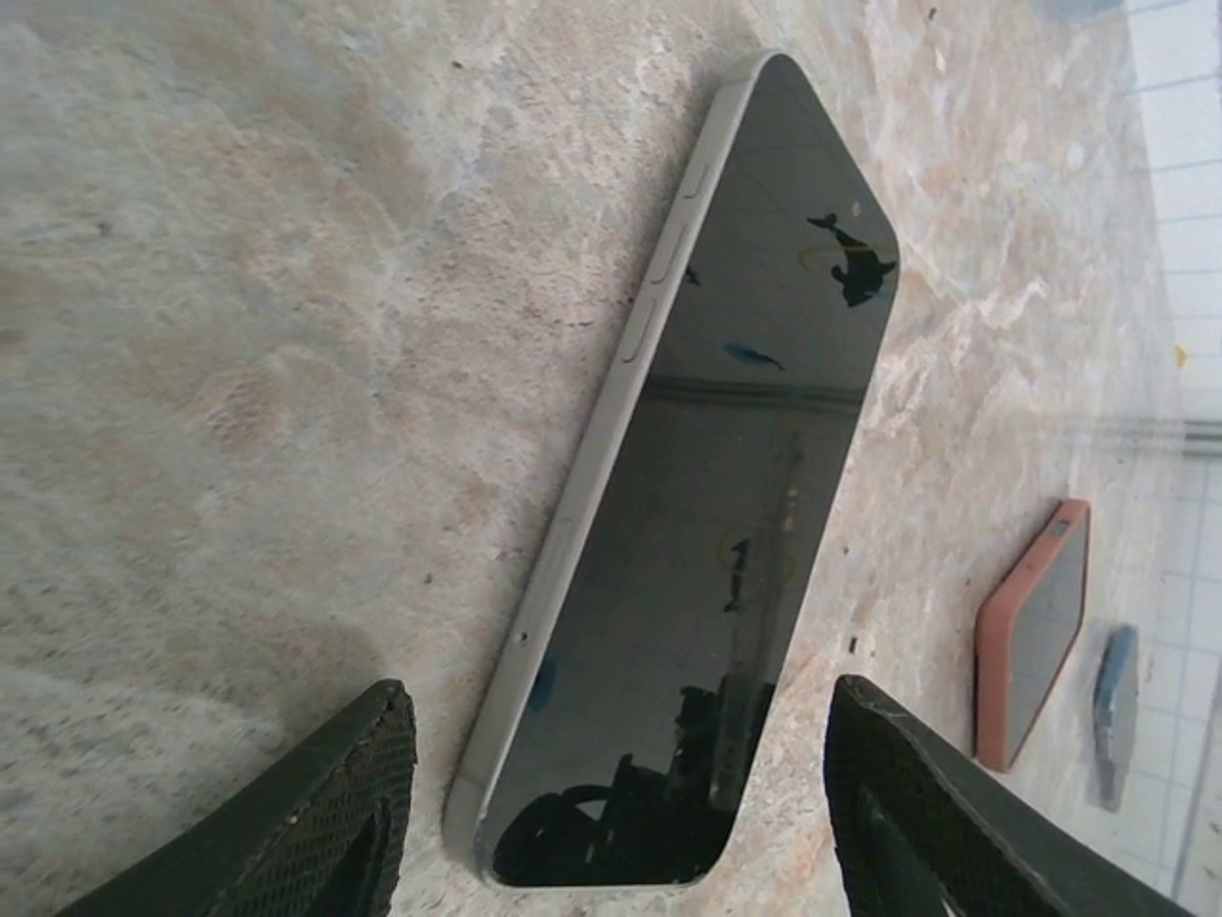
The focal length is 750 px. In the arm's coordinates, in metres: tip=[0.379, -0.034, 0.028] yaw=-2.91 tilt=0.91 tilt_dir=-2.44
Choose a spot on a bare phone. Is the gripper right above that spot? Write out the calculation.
Bare phone: pixel (705, 478)
Going straight down, the gripper lands at: (534, 686)
Gap right in the picture ≈ 0.038 m
Gap up in the picture ≈ 0.026 m
Picture right, in the arm's axes = (cos(yaw), sin(yaw)) = (cos(-2.91), sin(-2.91)) = (-0.973, -0.230)
Picture up, in the arm's axes = (-sin(yaw), cos(yaw)) = (0.230, -0.973)
Move = gap right · picture right + gap up · picture up = 0.038 · (-0.973, -0.230) + 0.026 · (0.230, -0.973) = (-0.031, -0.034) m
Target = tip + move = (0.379, -0.034) + (-0.031, -0.034) = (0.348, -0.068) m
Distance to move = √((-0.031)² + (-0.034)²) = 0.046 m
Lined up (within 0.02 m)? 0.046 ≥ 0.02, so no
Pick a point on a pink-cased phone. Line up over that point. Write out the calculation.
Pink-cased phone: pixel (1030, 631)
Going straight down, the gripper lands at: (534, 686)
Gap right in the picture ≈ 0.258 m
Gap up in the picture ≈ -0.060 m, ignoring height (the point only appears above the landing spot because of the viewpoint)
Picture right, in the arm's axes = (cos(yaw), sin(yaw)) = (cos(-2.91), sin(-2.91)) = (-0.973, -0.230)
Picture up, in the arm's axes = (-sin(yaw), cos(yaw)) = (0.230, -0.973)
Move = gap right · picture right + gap up · picture up = 0.258 · (-0.973, -0.230) + (-0.060) · (0.230, -0.973) = (-0.265, -0.001) m
Target = tip + move = (0.379, -0.034) + (-0.265, -0.001) = (0.114, -0.035) m
Distance to move = √((-0.265)² + (-0.001)²) = 0.265 m
Already lined up (within 0.02 m)? 0.265 ≥ 0.02, so no
